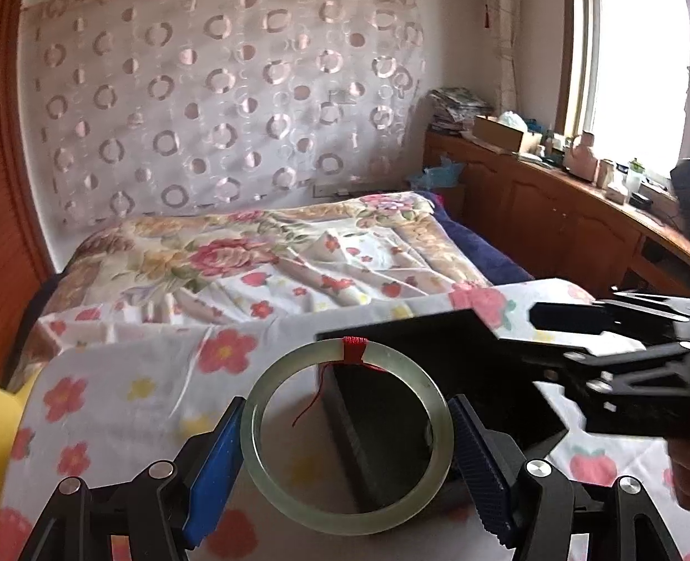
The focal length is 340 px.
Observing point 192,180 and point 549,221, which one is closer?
point 549,221

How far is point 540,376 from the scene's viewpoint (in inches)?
5.09

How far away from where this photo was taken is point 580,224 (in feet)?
3.795

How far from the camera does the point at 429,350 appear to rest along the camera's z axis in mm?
256

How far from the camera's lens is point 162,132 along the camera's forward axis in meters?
1.522

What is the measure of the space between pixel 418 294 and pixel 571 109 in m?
1.604

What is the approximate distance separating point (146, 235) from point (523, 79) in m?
2.148

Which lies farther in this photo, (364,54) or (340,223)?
(364,54)

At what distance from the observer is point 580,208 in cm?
114.2

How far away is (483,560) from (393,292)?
0.699m

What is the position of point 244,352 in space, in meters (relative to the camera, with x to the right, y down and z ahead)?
(-0.088, 0.062, 0.284)

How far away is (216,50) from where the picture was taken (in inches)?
55.07

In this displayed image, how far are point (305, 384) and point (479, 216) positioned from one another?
5.691 ft

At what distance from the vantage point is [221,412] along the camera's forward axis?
9.03 inches

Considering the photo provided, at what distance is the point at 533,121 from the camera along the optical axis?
5.399 feet

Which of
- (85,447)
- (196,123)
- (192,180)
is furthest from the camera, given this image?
(192,180)

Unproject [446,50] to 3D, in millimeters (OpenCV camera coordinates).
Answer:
(633, -1500, 1773)

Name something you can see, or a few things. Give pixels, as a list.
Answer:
- jade bangle (348,439)
